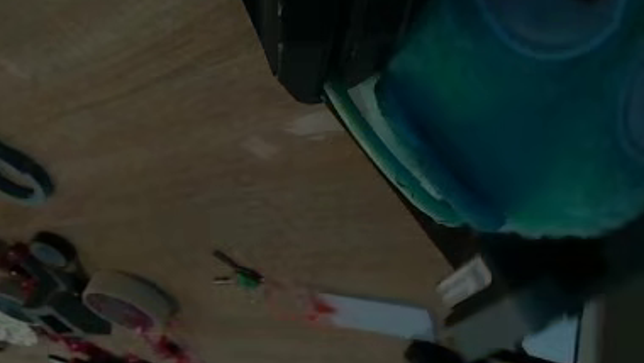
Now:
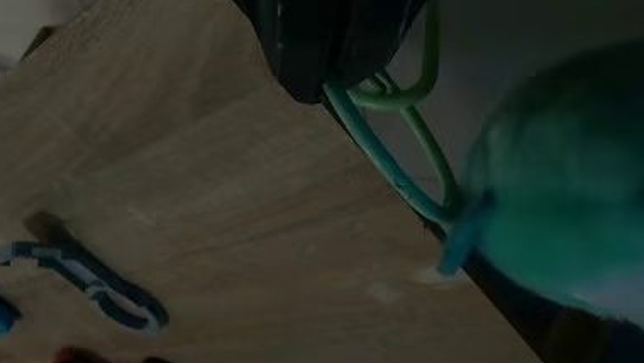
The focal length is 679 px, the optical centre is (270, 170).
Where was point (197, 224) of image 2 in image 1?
[73, 77]
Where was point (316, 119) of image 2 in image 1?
out of view
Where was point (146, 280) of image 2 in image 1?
[28, 145]
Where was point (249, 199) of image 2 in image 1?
[123, 45]
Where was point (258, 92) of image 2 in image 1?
out of view
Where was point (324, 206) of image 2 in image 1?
[197, 50]
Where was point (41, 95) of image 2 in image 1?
out of view
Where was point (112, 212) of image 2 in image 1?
out of view
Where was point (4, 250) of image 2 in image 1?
out of view
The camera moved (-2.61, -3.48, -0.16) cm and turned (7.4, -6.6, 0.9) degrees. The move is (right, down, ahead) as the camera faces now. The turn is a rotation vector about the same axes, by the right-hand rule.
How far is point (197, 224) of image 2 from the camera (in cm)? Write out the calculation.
Same point in image 1: (73, 77)
Lens distortion: small
Without the rotation = (73, 77) rotated by (-7.4, 6.6, -0.9) degrees = (156, 169)
Shift in y = 169 - 224 = -55 px
Pixels from centre = 169 - 170 = -1 px
Depth = (focal length × move down - pixels from centre × move ahead) / shift = (679 × (-3.48) - (-1) × (-0.16)) / (-55) = (-2362.92 - 0.16) / (-55) = -2363.08 / (-55) = 43.0 cm
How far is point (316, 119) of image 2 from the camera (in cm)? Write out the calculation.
Same point in image 1: out of view, so can't triangulate
Depth ≈ 30.9 cm
